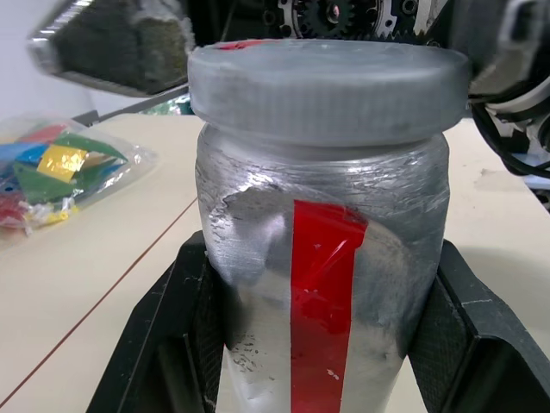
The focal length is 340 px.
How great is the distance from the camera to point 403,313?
66 mm

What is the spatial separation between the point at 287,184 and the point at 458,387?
48 mm

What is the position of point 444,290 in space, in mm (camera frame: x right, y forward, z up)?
(32, 64, -16)

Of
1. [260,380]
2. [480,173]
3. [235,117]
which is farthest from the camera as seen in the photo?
[480,173]

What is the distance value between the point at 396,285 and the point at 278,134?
0.034 meters

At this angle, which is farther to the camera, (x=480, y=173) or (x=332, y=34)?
(x=480, y=173)

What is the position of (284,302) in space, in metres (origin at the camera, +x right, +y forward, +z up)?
(0.002, 0.063, -0.018)

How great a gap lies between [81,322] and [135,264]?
0.071m

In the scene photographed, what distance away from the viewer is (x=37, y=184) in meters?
0.353

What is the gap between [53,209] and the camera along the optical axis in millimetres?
352

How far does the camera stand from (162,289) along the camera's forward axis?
0.220 ft

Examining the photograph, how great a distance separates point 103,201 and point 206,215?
15.76 inches

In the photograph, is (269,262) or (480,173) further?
(480,173)

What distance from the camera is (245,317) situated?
69 millimetres

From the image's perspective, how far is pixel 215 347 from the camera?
0.074 metres

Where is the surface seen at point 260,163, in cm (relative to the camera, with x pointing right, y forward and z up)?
(-0.2, 5.7, 0.7)

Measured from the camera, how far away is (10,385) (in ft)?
0.697

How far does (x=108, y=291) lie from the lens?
0.281m

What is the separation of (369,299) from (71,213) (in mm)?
395

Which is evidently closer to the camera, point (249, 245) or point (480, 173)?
point (249, 245)

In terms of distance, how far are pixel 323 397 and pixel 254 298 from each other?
0.030 metres

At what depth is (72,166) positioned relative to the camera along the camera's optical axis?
0.376 m

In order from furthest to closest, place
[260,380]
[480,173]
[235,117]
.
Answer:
[480,173] → [260,380] → [235,117]
